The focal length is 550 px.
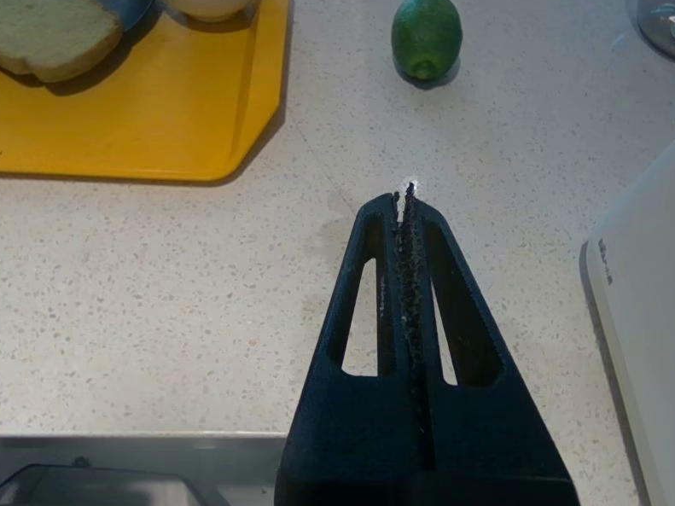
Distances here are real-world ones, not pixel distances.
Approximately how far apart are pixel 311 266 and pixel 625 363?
0.728 feet

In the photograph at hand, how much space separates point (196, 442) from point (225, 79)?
1.027 ft

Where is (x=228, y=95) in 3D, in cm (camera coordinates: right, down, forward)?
(-9.7, -13.9, 48.5)

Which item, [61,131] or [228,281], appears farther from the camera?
[61,131]

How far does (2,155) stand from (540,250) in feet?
1.417

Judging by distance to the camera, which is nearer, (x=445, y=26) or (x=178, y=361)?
(x=178, y=361)

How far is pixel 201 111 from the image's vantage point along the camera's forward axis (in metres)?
0.473

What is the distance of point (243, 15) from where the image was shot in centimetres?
53.7

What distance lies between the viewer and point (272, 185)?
441mm

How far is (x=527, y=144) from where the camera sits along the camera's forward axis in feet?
1.584

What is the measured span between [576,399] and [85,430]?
0.319 meters

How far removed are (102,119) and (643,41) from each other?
545 millimetres

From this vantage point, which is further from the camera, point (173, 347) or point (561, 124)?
point (561, 124)

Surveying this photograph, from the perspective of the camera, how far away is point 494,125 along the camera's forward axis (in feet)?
1.608

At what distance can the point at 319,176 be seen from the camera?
44.9 centimetres

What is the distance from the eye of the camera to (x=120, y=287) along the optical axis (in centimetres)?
38.9

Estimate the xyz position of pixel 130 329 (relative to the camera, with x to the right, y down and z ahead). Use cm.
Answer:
(-14.1, 5.2, 37.4)

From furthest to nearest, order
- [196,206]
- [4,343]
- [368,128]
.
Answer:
1. [368,128]
2. [196,206]
3. [4,343]

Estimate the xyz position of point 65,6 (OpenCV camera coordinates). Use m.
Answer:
(-0.240, -0.218, 0.479)

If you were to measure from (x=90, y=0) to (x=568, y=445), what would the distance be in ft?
1.739

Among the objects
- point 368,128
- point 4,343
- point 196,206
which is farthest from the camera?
point 368,128

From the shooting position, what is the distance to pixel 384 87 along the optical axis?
50.4 centimetres

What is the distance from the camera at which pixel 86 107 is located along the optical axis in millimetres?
466
